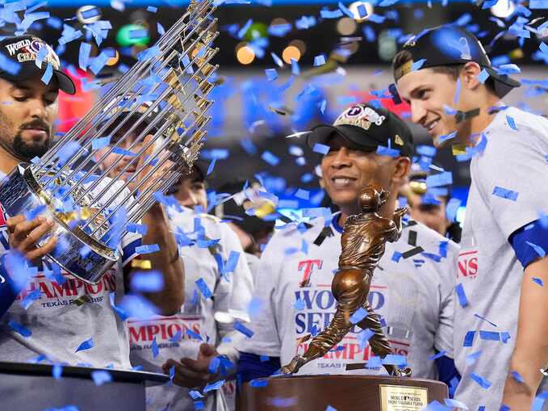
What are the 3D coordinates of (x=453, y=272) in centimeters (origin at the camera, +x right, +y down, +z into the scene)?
(54, 20, 548)

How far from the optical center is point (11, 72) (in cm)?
493

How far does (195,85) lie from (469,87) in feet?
3.11

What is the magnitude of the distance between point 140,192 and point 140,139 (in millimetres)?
124

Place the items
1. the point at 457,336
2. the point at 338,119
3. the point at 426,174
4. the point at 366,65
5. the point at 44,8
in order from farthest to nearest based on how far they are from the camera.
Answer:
the point at 366,65 → the point at 44,8 → the point at 426,174 → the point at 338,119 → the point at 457,336

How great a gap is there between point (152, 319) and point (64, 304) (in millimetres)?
1437

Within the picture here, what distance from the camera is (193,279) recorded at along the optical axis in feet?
20.7

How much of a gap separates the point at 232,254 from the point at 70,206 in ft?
6.75

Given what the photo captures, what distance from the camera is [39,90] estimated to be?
5.02 m

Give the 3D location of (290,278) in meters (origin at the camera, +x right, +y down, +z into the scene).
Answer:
(0.05, 0.21, 5.41)

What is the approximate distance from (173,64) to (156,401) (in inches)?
76.8

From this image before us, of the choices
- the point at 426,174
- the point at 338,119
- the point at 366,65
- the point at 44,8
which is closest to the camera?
the point at 338,119

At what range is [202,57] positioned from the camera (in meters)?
4.18

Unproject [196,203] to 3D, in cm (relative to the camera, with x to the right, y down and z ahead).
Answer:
(-31, -1, 736)

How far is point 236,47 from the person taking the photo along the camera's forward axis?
52.0ft

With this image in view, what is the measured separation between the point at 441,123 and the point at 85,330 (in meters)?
1.07

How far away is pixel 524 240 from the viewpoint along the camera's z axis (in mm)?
4071

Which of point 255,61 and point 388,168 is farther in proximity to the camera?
point 255,61

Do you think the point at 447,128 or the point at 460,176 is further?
the point at 460,176

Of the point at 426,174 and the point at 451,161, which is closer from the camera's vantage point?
the point at 426,174

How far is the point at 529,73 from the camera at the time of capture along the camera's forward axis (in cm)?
1531

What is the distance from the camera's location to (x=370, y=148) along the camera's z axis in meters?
5.51

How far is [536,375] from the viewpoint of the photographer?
12.9ft
